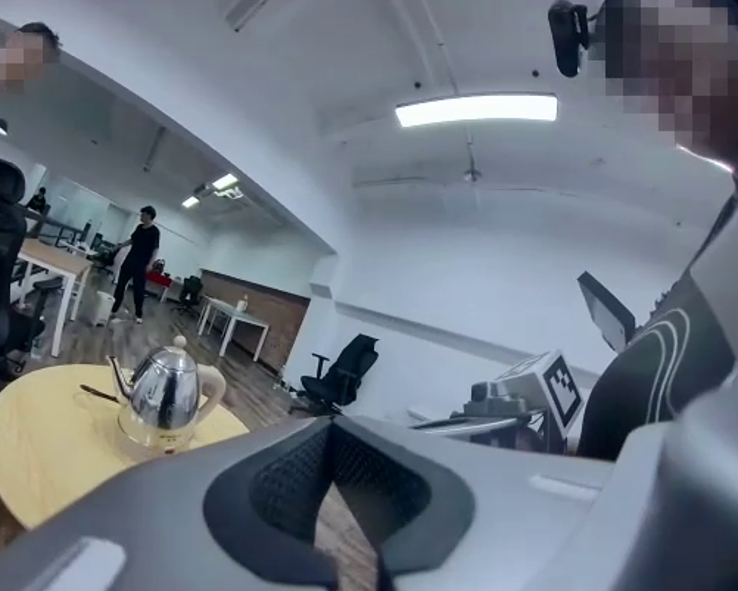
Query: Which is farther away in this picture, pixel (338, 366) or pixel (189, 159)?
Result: pixel (189, 159)
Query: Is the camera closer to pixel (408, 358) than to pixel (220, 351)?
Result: yes
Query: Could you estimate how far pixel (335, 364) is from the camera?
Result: approximately 2.6 metres
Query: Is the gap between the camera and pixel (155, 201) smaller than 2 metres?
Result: no
